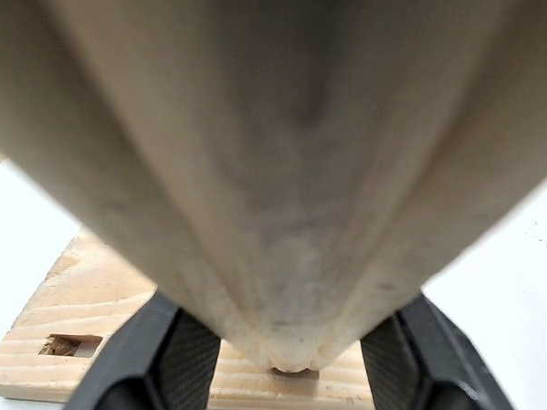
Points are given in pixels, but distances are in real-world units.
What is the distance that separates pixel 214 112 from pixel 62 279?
0.20 m

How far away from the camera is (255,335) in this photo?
0.230 feet

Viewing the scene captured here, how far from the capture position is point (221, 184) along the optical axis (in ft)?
0.12

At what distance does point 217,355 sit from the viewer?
77 millimetres

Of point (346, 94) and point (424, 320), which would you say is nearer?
point (346, 94)

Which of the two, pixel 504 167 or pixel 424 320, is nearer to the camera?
pixel 504 167

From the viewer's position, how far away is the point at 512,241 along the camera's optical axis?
215 millimetres

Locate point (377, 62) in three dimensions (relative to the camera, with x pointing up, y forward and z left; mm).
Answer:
(15, 30, -11)

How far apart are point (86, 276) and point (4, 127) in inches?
6.73

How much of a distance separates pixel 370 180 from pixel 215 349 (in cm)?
6.5

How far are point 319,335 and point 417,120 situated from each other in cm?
5.7

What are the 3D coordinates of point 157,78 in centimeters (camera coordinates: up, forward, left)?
(1.4, 3.2, 1.3)

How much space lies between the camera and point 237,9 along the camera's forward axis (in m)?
0.03

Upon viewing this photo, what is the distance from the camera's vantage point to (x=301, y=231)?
0.04m

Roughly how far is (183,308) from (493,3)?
7.1 cm

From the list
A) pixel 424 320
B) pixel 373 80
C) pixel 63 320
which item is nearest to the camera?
pixel 373 80

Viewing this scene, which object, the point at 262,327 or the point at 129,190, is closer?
the point at 129,190

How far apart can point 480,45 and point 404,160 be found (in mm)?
13

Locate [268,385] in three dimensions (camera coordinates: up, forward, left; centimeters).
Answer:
(-7.4, 10.9, 0.2)

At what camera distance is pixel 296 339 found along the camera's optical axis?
70 mm

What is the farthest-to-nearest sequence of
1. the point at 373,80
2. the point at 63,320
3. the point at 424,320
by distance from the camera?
the point at 63,320, the point at 424,320, the point at 373,80

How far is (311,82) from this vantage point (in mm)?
31

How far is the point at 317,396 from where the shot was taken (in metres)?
0.11
